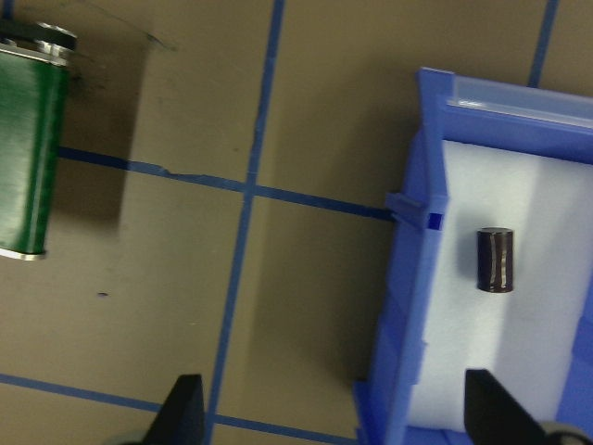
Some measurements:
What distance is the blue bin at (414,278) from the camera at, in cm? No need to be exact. 29 centimetres
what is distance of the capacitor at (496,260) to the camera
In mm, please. 379 millimetres
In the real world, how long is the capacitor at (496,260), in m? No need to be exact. 0.06 metres
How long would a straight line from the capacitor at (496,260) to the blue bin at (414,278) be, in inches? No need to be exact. 5 inches
